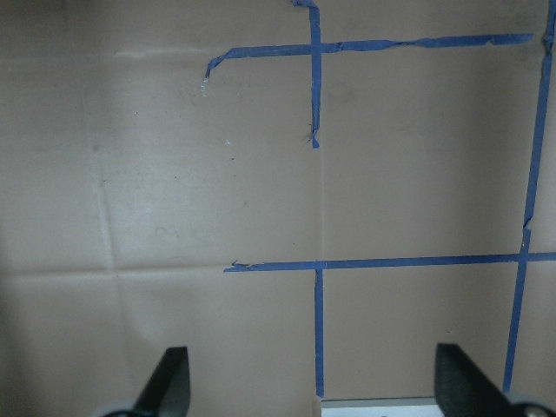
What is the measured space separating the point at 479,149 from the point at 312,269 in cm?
22.9

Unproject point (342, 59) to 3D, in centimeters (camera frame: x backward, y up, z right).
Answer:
(-41.8, 15.4, 6.5)

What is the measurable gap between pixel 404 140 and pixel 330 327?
243 mm

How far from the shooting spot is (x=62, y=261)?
48.4 centimetres

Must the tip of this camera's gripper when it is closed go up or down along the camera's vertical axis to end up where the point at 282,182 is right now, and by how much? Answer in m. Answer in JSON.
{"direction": "up", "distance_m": 0.087}

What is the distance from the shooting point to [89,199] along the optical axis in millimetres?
462

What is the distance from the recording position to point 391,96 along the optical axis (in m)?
0.43

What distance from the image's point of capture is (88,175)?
45.5cm

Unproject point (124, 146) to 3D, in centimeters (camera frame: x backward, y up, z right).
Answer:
(-44.6, 6.9, -17.1)

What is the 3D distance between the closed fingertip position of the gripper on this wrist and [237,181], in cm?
31.3

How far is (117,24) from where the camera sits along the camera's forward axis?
1.353ft

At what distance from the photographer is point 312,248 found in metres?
0.47

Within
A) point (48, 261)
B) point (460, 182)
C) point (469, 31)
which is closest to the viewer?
point (469, 31)

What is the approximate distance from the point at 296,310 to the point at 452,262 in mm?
194

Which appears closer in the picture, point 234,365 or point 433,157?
point 433,157

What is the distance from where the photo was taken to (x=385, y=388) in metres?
0.53

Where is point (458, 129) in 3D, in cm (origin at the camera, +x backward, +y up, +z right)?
(-43.5, 8.6, 19.2)

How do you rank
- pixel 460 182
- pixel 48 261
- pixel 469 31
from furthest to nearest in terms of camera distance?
pixel 48 261
pixel 460 182
pixel 469 31

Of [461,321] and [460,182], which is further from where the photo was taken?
[461,321]

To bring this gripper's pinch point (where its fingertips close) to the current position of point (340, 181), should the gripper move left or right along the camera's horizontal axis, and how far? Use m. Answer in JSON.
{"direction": "right", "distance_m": 0.057}

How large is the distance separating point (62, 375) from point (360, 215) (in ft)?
1.44

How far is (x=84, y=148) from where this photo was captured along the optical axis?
447 mm

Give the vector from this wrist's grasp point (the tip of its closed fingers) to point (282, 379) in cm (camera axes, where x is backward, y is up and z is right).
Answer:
(-36.4, -16.4, -0.8)

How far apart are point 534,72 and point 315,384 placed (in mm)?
443

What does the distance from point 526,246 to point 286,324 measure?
0.981 ft

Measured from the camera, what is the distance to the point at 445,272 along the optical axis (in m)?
0.48

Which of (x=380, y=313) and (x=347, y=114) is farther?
(x=380, y=313)
